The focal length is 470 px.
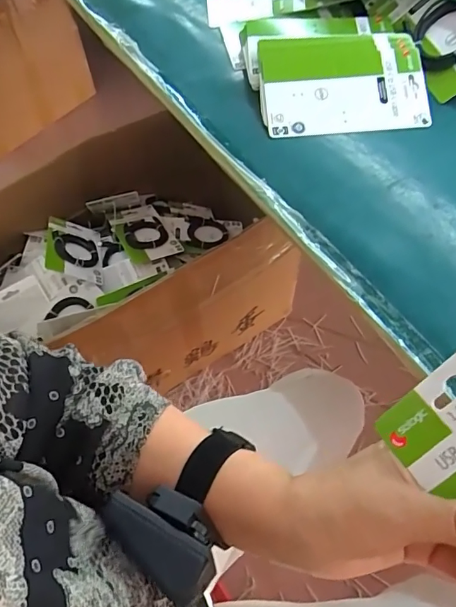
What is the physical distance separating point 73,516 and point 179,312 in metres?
0.59

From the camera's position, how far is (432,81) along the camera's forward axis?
1.830ft

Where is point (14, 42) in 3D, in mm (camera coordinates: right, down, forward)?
(-625, -766, 1372)

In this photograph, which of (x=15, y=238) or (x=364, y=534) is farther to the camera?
(x=15, y=238)

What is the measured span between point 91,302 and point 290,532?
63.8 centimetres

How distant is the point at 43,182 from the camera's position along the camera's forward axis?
919 mm

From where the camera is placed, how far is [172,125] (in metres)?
0.95

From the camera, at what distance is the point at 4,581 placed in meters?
0.18

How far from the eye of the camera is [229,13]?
2.247 ft

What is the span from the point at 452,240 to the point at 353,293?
118mm

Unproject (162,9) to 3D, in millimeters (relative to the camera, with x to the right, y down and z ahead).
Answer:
(-95, -425, 675)

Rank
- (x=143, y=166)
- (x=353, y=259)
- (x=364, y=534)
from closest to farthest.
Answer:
(x=364, y=534), (x=353, y=259), (x=143, y=166)

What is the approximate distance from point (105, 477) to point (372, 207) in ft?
1.15

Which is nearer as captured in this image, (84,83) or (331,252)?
(331,252)

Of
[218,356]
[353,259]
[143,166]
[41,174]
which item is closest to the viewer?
[353,259]

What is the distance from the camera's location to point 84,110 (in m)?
1.68

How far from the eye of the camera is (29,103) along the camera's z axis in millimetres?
1493

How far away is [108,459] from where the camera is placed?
0.30m

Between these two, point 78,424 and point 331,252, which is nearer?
point 78,424

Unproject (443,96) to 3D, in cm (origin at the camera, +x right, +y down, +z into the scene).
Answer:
(25.2, -24.1, 54.6)

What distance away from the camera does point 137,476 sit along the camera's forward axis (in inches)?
11.87

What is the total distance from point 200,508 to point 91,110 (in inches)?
66.77

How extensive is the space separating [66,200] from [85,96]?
82.8 centimetres
